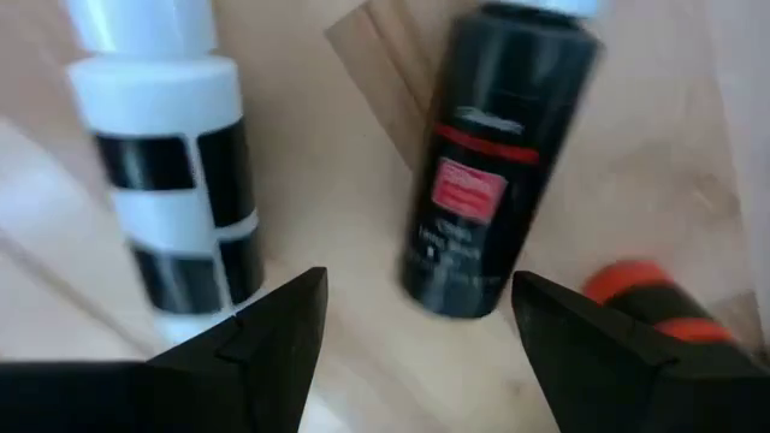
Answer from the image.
Which direction, right or left, in the image should the black bottle at pixel column 499, row 168 be carried to place it onto the white bottle at pixel column 169, row 156?
Answer: left
Would turning the camera right swing it away from or toward the white bottle at pixel column 169, row 156?
Answer: away from
